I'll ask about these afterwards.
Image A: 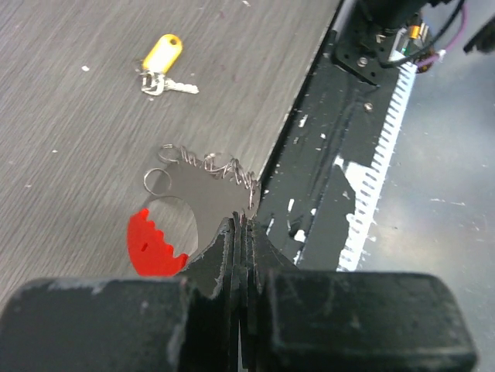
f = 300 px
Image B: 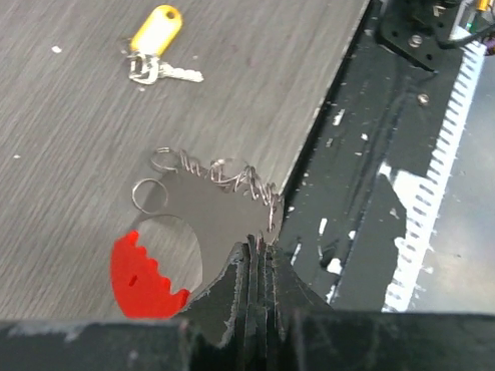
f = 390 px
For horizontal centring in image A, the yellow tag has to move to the right.
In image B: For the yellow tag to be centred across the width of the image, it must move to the right.
